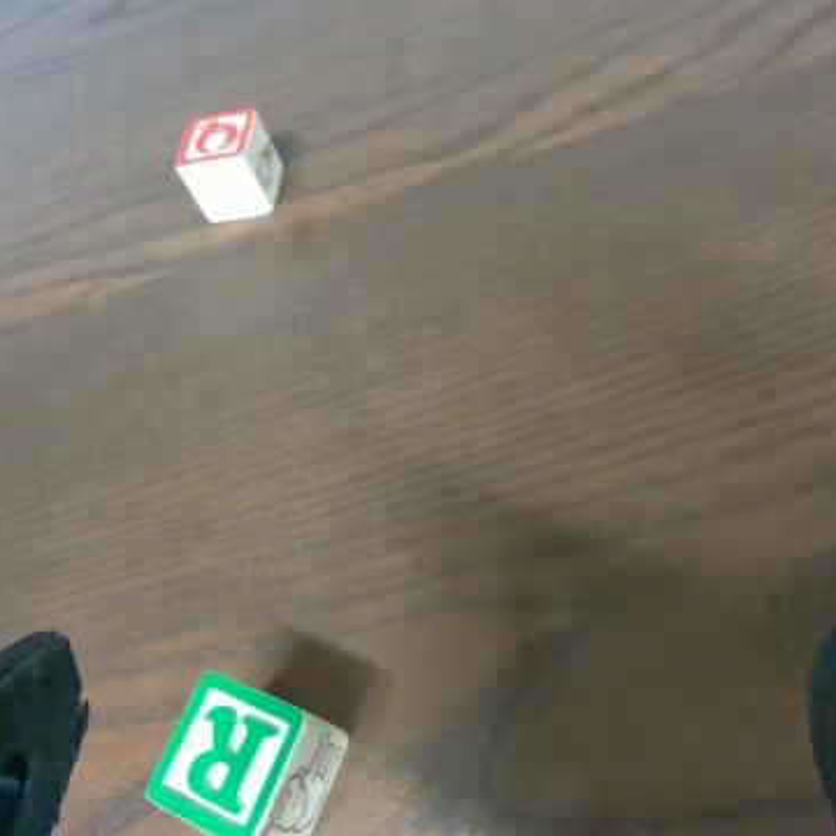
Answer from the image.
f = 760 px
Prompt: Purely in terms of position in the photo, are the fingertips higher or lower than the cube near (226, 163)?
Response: lower

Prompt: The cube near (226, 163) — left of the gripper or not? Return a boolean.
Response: true

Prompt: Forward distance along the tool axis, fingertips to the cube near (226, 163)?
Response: about 22.9 centimeters

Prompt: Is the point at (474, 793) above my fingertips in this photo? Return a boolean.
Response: false

